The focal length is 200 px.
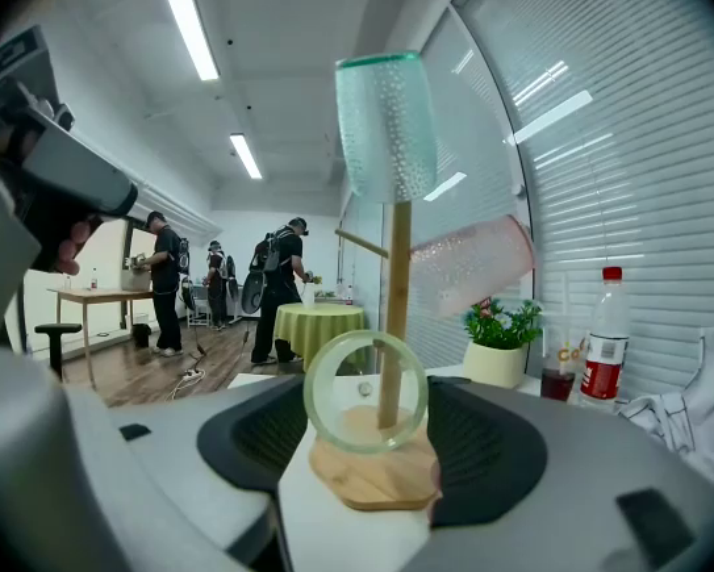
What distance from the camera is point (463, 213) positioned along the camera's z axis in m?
0.61

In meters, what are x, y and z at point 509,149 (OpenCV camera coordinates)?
(0.408, -0.368, 0.382)

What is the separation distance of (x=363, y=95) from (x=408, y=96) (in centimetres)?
2.6

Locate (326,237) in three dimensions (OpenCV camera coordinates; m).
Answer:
(-0.689, -1.100, 4.395)

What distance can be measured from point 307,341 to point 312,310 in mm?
272

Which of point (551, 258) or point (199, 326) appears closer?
point (551, 258)

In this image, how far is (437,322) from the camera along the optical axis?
76.3 centimetres

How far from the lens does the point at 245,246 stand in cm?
412.8

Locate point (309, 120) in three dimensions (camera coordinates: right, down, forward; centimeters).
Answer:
(-77.2, -258.4, 252.2)

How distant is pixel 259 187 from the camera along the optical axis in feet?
13.54

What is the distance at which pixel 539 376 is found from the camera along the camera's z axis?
0.31m

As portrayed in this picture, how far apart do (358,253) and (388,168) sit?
7.271 feet

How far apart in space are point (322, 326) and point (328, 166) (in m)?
3.55

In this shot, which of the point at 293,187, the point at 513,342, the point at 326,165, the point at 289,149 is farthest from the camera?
the point at 293,187

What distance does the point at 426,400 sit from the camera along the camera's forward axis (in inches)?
3.01

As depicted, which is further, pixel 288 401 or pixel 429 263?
pixel 429 263

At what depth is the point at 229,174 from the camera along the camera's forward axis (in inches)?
145.98

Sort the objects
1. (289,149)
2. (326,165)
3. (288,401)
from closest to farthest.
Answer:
(288,401) → (289,149) → (326,165)

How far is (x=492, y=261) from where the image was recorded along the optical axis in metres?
0.14

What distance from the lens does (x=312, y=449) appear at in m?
0.18

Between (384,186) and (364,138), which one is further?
(384,186)

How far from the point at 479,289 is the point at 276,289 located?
85.14 inches

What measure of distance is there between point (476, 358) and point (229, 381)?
2.08 metres
